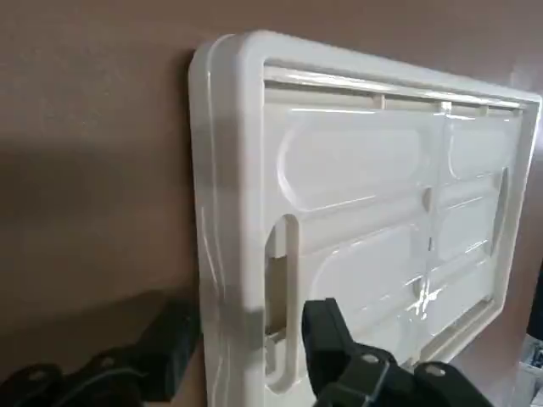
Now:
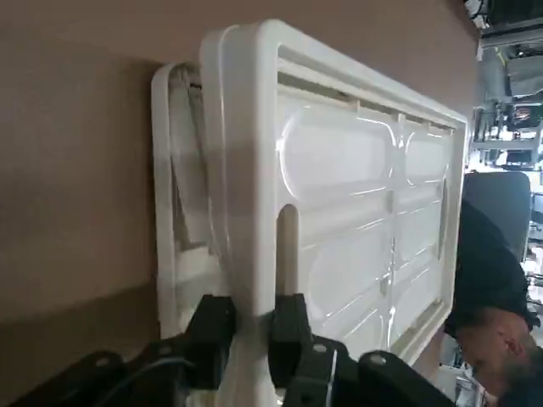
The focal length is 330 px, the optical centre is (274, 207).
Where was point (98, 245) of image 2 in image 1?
[133, 256]
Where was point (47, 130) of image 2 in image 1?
[71, 133]
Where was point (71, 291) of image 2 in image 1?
[106, 305]
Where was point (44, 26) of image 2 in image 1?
[61, 12]
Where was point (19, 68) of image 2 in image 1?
[36, 64]
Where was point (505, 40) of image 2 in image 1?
out of view
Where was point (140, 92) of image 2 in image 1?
[174, 82]
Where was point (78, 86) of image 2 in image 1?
[103, 81]
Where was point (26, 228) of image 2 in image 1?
[54, 242]
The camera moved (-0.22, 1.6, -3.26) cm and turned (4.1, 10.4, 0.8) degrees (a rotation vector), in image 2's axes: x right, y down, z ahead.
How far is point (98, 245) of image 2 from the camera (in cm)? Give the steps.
In image 1: (133, 256)
Lens distortion: small
Corrected for the turn = (133, 256) rotated by (-4.1, -10.4, -0.8) degrees = (53, 290)
Disparity in x = 53 - 98 = -45 px
Pixels from centre = 53 - 274 = -221 px
Depth = (focal length * move right - pixels from centre * move ahead) / disparity = (330 * (-0.22) - (-221) * (-3.26)) / (-45) = (-72.6 - 720.46) / (-45) = -793.06 / (-45) = 17.6 cm
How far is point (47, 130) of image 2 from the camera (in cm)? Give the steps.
In image 1: (71, 133)
Lens distortion: small
Corrected for the turn = (71, 133) rotated by (-4.1, -10.4, -0.8) degrees = (-20, 152)
Disparity in x = -20 - 47 = -67 px
Pixels from centre = -20 - 274 = -294 px
Depth = (focal length * move right - pixels from centre * move ahead) / disparity = (330 * (-0.22) - (-294) * (-3.26)) / (-67) = (-72.6 - 958.44) / (-67) = -1031.04 / (-67) = 15.4 cm
